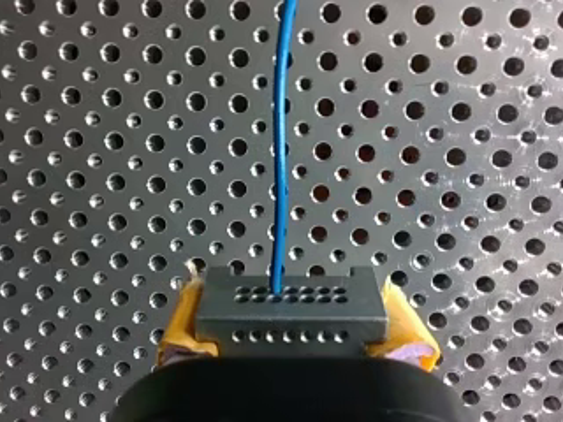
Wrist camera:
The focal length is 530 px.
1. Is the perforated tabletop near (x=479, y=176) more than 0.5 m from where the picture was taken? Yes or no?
no
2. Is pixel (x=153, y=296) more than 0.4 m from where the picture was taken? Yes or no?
no
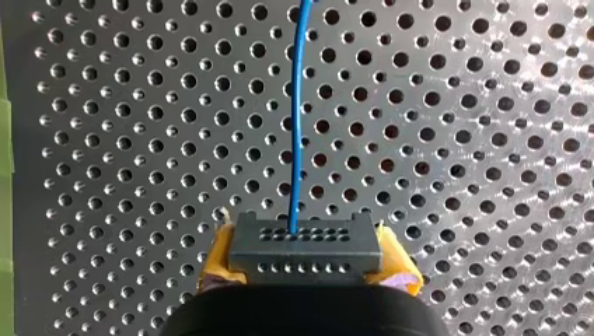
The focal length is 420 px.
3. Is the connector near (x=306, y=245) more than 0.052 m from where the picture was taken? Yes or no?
yes
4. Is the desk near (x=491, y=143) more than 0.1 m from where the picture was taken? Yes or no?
yes
